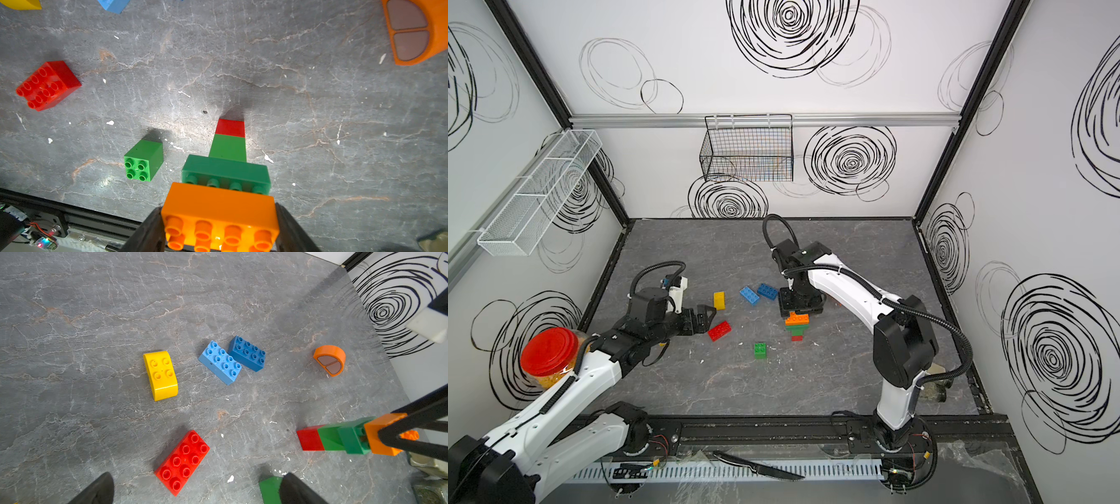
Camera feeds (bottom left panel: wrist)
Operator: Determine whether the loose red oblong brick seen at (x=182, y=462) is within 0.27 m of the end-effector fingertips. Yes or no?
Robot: yes
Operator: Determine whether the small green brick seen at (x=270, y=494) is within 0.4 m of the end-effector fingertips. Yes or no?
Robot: yes
